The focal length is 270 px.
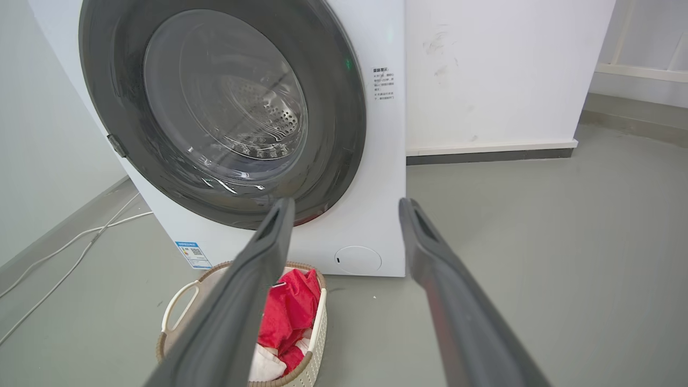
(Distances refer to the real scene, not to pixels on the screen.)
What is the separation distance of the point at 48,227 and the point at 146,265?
0.503m

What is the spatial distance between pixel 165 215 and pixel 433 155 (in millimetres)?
943

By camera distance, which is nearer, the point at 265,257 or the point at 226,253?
the point at 265,257

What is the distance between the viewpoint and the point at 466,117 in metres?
0.986

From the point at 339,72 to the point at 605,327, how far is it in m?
0.723

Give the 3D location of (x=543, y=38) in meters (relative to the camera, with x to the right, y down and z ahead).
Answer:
(0.640, -0.475, 0.815)

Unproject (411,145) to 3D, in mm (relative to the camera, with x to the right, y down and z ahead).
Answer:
(285, -176, 1077)

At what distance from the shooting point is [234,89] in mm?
484

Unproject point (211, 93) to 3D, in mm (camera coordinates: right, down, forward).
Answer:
(-242, -179, 494)

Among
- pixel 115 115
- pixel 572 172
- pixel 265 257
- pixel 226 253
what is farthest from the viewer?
pixel 572 172

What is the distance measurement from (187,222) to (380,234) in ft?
1.549

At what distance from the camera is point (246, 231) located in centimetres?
64.1

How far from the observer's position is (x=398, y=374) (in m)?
0.516

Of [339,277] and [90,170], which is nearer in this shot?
[339,277]

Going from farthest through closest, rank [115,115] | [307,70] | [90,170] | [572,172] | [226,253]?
1. [90,170]
2. [572,172]
3. [226,253]
4. [115,115]
5. [307,70]

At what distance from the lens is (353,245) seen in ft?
2.018

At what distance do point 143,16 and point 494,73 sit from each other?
3.175 feet

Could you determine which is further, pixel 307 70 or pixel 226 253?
pixel 226 253

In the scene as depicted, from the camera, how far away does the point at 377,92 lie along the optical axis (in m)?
0.408

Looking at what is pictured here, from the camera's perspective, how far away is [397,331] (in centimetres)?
58.5

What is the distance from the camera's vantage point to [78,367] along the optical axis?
0.605 metres

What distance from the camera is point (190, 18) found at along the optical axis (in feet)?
1.275

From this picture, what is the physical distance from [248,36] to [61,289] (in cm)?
105.2
